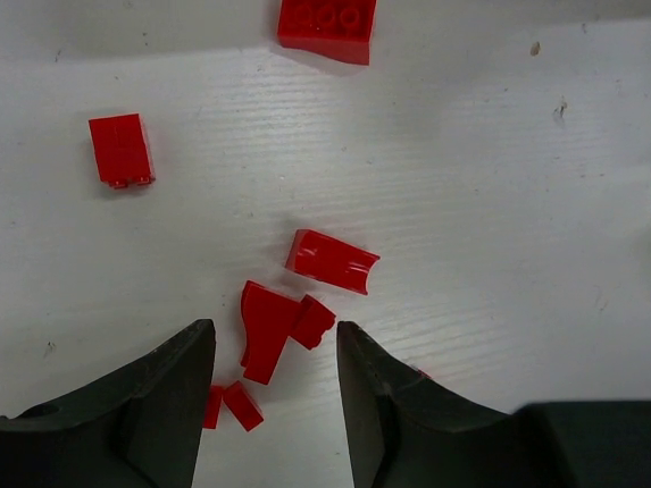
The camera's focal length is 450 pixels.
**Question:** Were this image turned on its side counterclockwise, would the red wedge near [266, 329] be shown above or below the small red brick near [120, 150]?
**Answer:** above

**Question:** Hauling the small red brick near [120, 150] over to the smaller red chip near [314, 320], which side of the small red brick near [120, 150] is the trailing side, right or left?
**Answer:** left

